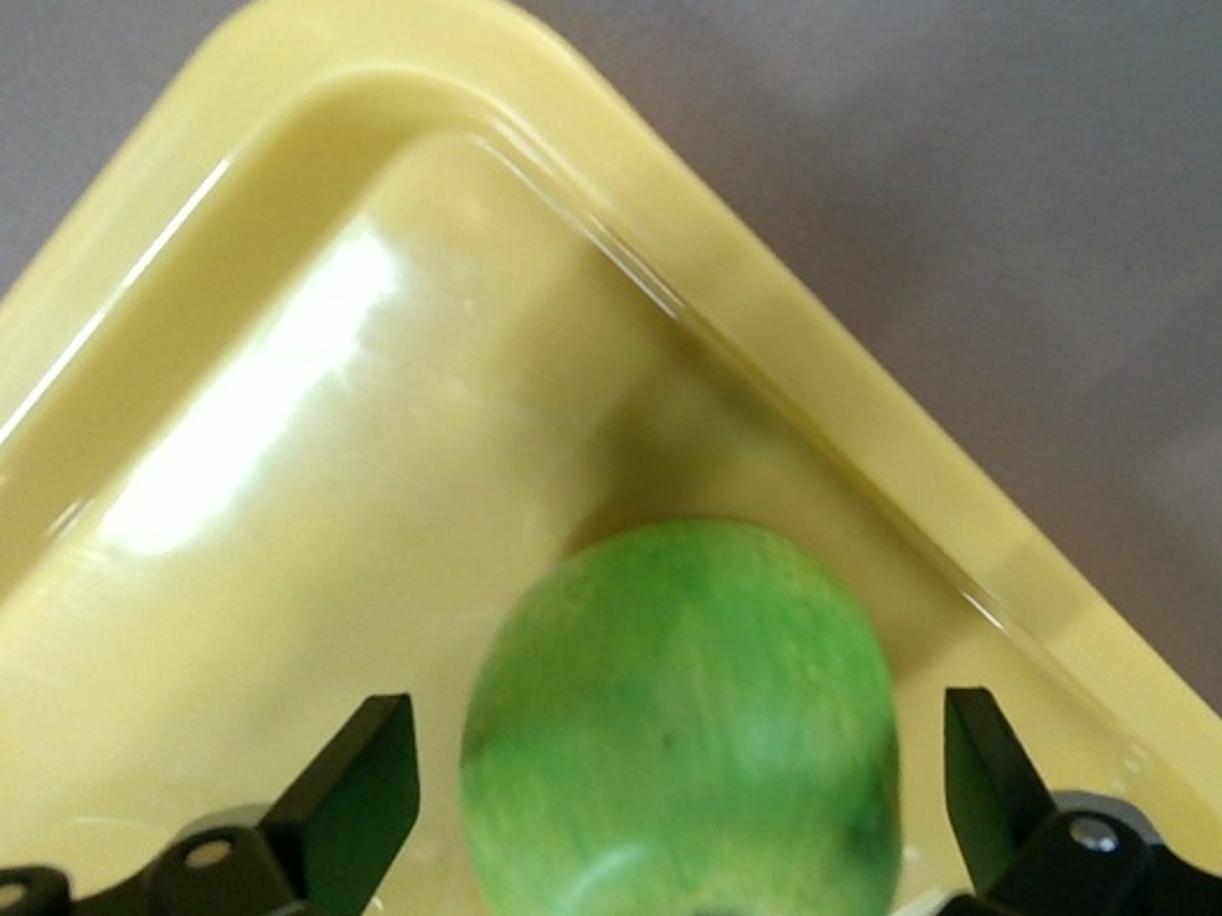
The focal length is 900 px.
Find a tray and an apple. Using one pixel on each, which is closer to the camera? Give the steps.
Tray: pixel (393, 321), depth ≈ 16.1 cm
Apple: pixel (680, 754), depth ≈ 12.8 cm
Compare the depths: 12.8 < 16.1
Closer to the camera: apple
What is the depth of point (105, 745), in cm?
19.7
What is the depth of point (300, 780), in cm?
12.0
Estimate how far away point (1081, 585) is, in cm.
15.6
